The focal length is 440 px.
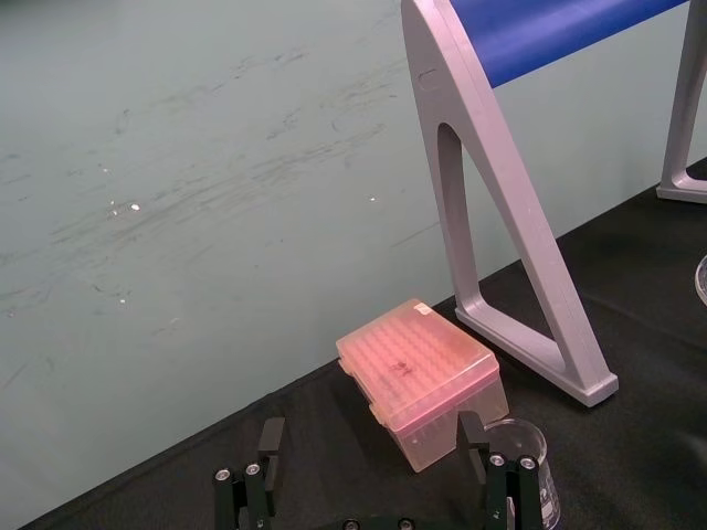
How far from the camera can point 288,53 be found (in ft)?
1.994

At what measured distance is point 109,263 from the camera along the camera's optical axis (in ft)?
2.030

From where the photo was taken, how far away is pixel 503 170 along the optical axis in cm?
26.0

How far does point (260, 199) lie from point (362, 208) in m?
0.163

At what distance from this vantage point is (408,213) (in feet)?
2.408

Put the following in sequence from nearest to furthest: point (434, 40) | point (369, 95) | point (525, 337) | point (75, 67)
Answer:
1. point (434, 40)
2. point (525, 337)
3. point (75, 67)
4. point (369, 95)

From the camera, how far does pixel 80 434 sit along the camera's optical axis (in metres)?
0.687

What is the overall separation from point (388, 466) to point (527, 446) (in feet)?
0.369

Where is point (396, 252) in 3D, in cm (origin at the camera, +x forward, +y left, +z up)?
(74.7, -6.6, 2.2)

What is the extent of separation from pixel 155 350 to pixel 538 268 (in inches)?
23.86

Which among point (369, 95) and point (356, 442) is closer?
point (356, 442)

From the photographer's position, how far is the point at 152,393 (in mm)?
697

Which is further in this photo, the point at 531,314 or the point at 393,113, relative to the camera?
the point at 393,113

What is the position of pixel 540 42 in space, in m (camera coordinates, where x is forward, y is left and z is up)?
(0.270, -0.114, 0.139)

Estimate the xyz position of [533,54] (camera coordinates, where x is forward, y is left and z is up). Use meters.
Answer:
(0.270, -0.109, 0.131)

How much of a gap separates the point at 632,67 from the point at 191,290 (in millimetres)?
837

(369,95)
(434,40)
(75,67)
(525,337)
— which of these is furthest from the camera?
(369,95)

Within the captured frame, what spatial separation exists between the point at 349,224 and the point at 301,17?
0.305 m

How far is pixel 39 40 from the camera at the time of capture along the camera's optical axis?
20.56 inches

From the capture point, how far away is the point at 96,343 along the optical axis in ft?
2.127

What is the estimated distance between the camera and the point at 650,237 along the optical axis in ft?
1.285

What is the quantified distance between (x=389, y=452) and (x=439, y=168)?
210 mm

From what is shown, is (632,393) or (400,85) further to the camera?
(400,85)
